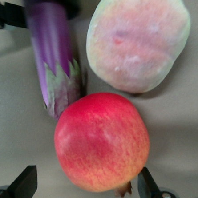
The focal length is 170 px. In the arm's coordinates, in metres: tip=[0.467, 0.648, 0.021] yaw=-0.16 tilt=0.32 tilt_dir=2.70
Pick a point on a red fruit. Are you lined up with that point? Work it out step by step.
Red fruit: pixel (101, 140)
Where the gripper would land: (89, 170)
Gap right in the image ≈ 0.026 m
Gap up in the image ≈ 0.039 m
Image right, in the arm's axes = (cos(yaw), sin(yaw)) = (cos(-0.16), sin(-0.16)) = (0.987, -0.159)
Image up, in the arm's axes = (-sin(yaw), cos(yaw)) = (0.159, 0.987)
Move = gap right · image right + gap up · image up = 0.026 · (0.987, -0.159) + 0.039 · (0.159, 0.987) = (0.032, 0.034) m
Target = tip + move = (0.467, 0.648) + (0.032, 0.034) = (0.499, 0.682) m
Distance to move = √(0.032² + 0.034²) = 0.047 m
Lined up (within 0.02 m)? 0.047 ≥ 0.02, so no
